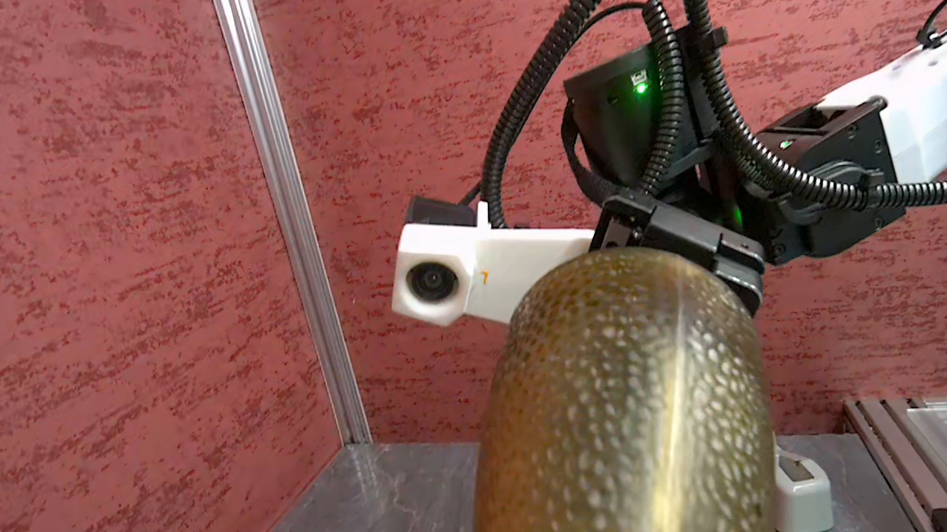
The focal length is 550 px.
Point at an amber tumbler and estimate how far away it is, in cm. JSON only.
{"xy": [623, 482], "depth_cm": 9.2}
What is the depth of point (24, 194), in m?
0.47
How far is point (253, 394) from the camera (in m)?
0.71
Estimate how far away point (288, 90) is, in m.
0.75
